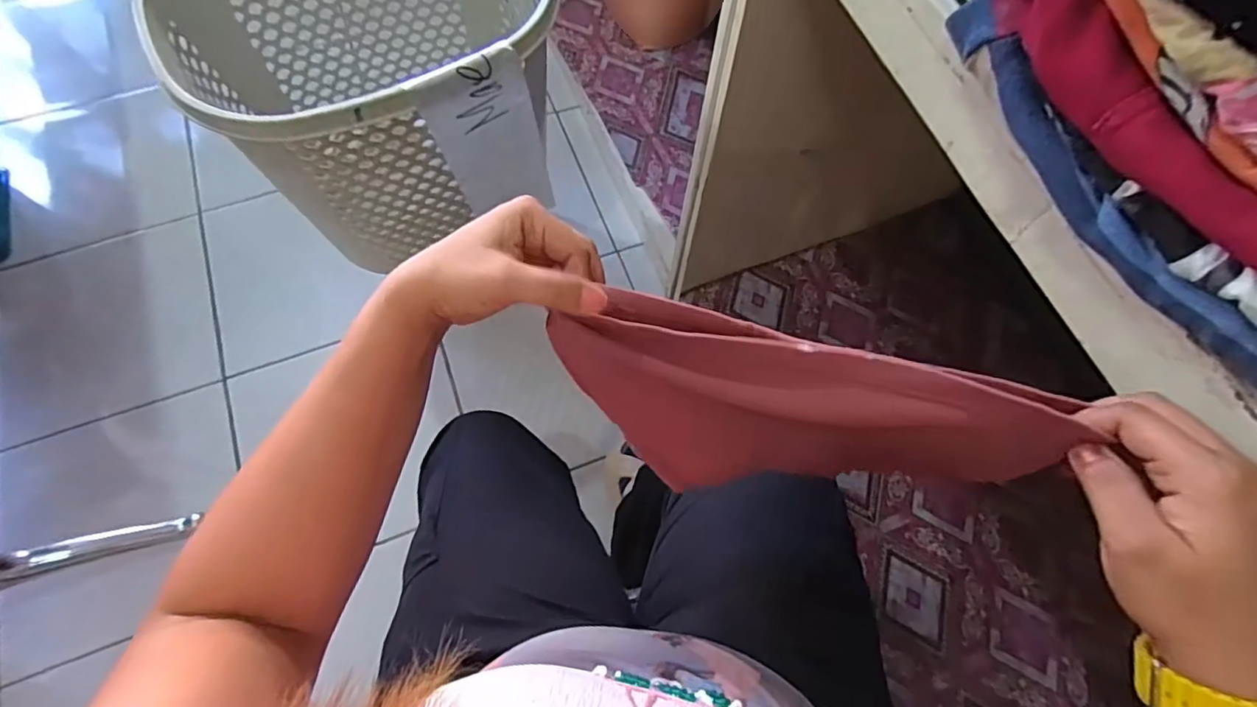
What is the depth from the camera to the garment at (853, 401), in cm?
37.0
